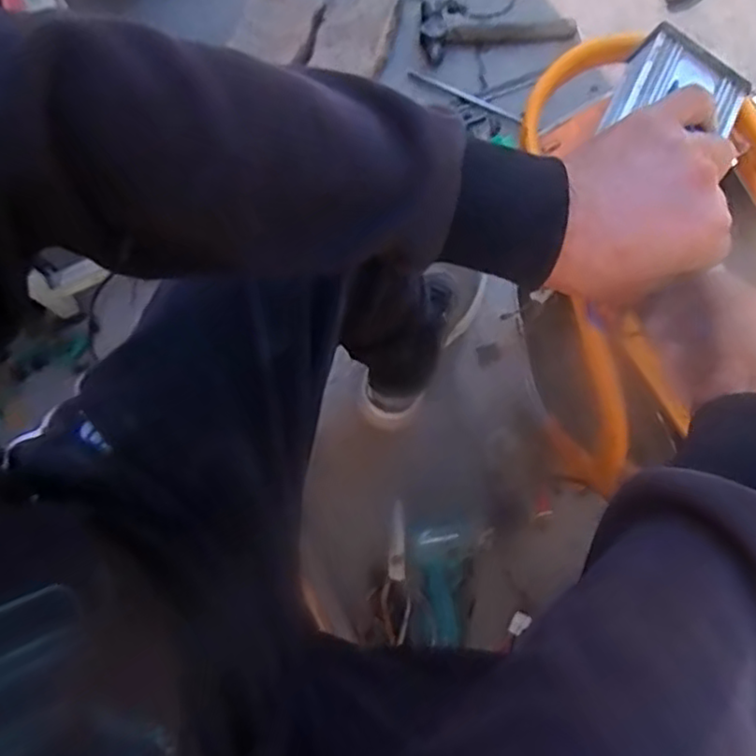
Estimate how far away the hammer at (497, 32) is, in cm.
111.9
